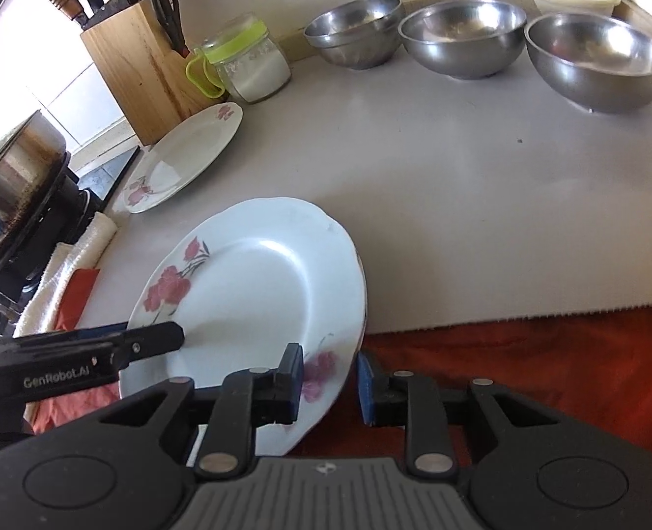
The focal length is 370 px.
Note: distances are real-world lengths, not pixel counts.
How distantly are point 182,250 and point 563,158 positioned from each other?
0.260m

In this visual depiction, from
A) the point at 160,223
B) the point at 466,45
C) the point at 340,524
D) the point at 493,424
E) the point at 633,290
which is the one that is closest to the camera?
the point at 340,524

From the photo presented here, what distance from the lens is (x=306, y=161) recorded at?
0.296 m

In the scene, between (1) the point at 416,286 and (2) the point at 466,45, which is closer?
(1) the point at 416,286

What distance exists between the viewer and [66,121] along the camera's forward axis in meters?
0.588

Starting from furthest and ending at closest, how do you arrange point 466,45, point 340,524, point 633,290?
point 466,45 > point 633,290 > point 340,524

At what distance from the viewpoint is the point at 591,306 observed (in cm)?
14.1

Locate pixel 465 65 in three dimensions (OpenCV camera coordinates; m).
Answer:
(0.111, -0.159, 0.246)

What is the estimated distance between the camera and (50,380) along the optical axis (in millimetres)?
122

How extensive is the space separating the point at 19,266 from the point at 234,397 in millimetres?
536

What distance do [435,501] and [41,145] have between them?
55.6 centimetres

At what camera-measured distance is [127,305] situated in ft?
0.959

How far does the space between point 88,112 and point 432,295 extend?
72.7cm

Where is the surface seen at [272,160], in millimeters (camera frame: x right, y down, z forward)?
(-48, -94, 318)

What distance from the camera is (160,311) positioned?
0.711 feet

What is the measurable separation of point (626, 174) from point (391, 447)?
213mm

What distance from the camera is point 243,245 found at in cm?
21.9

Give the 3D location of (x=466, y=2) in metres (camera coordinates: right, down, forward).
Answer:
(0.134, -0.252, 0.265)

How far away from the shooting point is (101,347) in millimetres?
147

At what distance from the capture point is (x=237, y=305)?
0.651ft

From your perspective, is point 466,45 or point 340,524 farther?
point 466,45

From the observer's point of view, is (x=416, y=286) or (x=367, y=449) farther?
(x=416, y=286)

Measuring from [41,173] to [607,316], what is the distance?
583 mm
